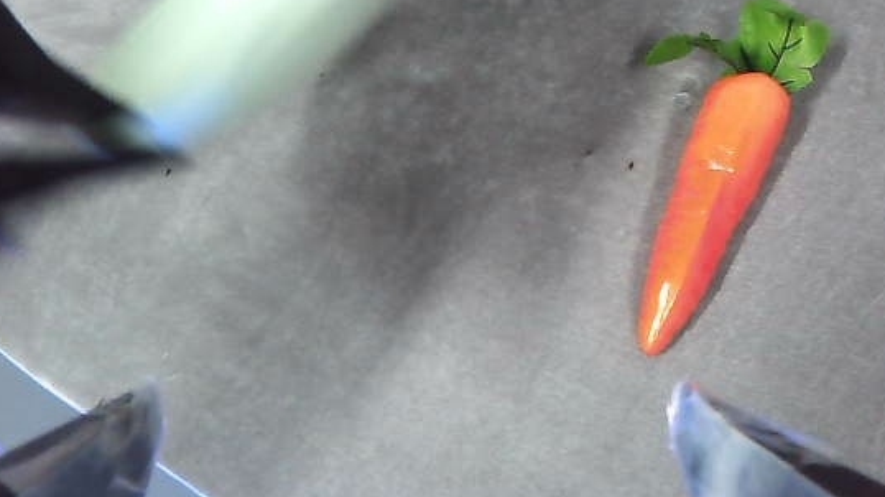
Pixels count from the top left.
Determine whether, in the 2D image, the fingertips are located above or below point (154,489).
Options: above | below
above
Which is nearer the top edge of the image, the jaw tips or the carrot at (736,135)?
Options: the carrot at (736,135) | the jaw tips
the carrot at (736,135)
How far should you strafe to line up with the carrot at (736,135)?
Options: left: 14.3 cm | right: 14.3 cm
right: 14.3 cm
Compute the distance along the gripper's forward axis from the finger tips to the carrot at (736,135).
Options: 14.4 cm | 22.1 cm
22.1 cm
